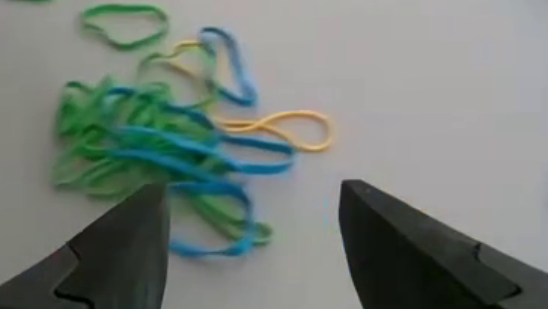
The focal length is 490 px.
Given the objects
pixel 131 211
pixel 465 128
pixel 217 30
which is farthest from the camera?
pixel 217 30

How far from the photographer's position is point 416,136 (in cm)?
31.3

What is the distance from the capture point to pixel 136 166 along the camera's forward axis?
0.280 metres

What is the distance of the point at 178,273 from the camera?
255 mm

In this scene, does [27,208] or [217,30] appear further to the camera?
[217,30]

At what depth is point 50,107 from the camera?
30.9 cm

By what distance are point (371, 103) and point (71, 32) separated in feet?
0.732

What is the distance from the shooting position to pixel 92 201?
10.77 inches

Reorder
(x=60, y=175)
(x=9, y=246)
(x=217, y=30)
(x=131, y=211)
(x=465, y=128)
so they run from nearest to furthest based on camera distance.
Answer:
(x=131, y=211), (x=9, y=246), (x=60, y=175), (x=465, y=128), (x=217, y=30)

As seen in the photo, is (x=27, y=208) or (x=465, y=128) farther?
(x=465, y=128)

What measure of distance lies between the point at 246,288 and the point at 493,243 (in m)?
0.133

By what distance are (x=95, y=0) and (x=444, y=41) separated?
266 mm

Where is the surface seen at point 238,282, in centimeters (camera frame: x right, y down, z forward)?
(-1.9, 6.5, 25.5)

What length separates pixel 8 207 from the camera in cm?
26.7

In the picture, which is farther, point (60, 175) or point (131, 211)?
point (60, 175)

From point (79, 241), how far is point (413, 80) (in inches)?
11.83

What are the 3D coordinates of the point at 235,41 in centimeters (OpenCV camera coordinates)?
(-2.8, -8.2, 35.1)

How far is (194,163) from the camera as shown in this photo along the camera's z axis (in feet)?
0.917

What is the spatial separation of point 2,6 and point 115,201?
0.209 m

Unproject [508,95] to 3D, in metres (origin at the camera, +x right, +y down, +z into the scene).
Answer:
(0.151, -0.039, 0.336)

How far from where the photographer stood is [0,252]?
0.828ft

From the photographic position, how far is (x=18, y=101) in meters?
0.309

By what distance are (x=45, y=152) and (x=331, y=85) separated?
0.191 meters
